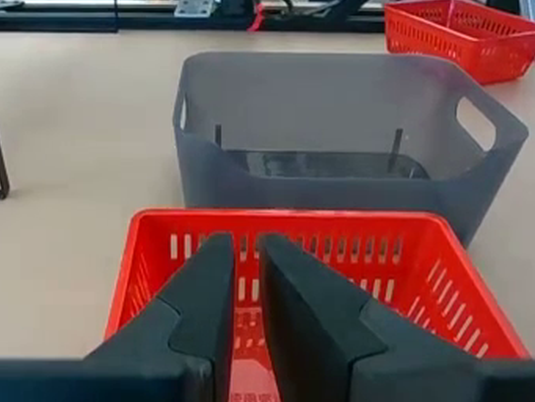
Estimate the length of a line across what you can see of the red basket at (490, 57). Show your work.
Real size ≈ 17.0 cm
Edges: (387, 15), (532, 59)
Size in the image = √((532 − 387)² + (59 − 15)²) = 152 px
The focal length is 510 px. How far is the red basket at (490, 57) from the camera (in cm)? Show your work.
Depth = focal length × real size ÷ size in the image = 510 × 17.0 ÷ 152 = 57.0 cm
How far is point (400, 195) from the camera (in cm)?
28.8
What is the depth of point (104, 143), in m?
0.452
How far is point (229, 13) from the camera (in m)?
0.741
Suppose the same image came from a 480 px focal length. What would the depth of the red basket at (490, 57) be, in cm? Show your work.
Depth = focal length × real size ÷ size in the image = 480 × 17.0 ÷ 152 = 53.7 cm
